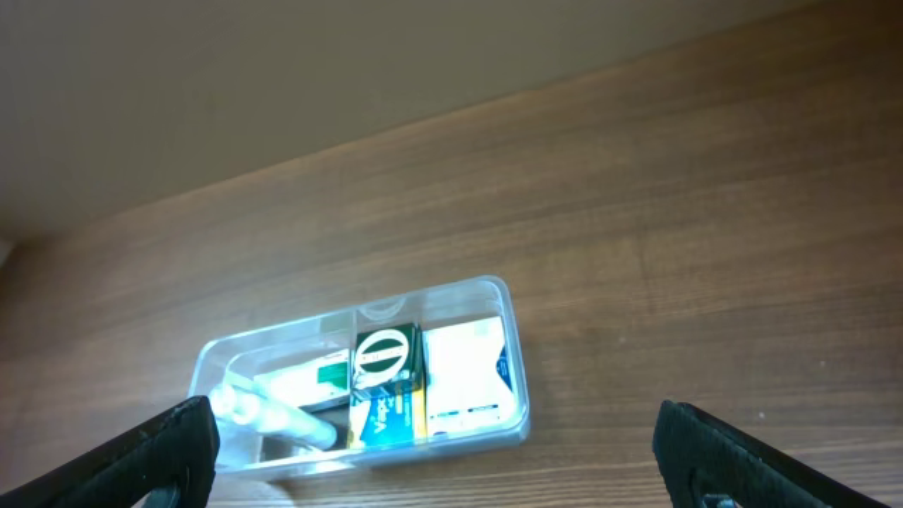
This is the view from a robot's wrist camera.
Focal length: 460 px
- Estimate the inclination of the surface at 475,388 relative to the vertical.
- 88°.
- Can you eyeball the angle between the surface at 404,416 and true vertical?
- 90°.
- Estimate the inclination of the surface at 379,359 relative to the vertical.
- 82°.
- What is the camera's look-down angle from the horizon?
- 52°.
